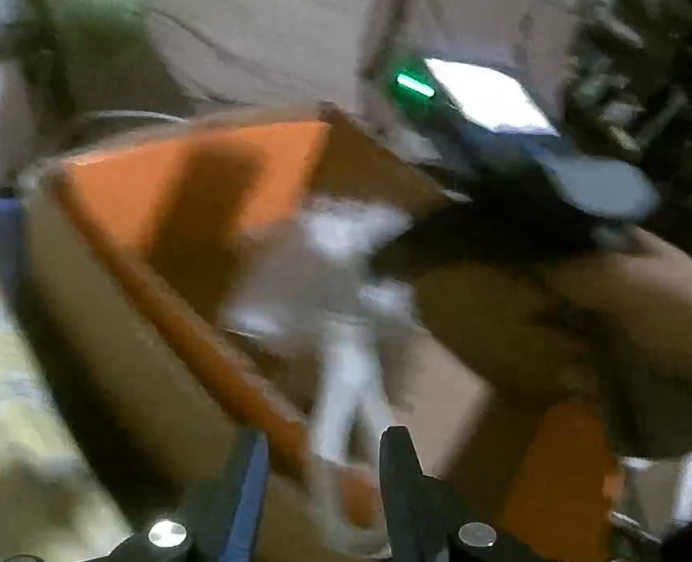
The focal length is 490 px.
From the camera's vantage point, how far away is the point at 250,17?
0.706 meters

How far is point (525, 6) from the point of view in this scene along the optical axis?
4.218ft

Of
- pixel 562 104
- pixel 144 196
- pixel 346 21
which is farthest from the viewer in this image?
pixel 562 104

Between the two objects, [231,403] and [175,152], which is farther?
[175,152]

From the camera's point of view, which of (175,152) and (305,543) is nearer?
(305,543)

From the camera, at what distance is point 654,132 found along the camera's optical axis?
8.440 feet

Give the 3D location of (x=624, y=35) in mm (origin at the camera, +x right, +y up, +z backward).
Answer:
(1554, 1400, -2187)

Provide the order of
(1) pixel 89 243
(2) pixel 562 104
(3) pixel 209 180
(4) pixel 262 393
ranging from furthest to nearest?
(2) pixel 562 104, (3) pixel 209 180, (1) pixel 89 243, (4) pixel 262 393

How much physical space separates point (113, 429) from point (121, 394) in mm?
37

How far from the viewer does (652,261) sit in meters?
0.147

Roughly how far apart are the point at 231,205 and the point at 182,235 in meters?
0.043

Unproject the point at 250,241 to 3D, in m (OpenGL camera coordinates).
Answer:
(-0.073, 0.031, -0.374)

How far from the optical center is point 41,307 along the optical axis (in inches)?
9.50

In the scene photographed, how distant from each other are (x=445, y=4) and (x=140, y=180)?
110.1 centimetres

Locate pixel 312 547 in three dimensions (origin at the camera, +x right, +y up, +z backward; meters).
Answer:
(-0.012, -0.101, -0.168)

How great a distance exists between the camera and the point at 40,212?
0.209 m

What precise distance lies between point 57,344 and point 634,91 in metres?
2.986

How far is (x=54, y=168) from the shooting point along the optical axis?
0.210m

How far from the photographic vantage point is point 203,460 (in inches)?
7.46

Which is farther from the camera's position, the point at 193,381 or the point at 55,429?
the point at 55,429

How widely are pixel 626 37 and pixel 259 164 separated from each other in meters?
2.803

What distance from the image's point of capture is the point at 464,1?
109.9 centimetres

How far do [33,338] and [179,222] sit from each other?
0.116 metres
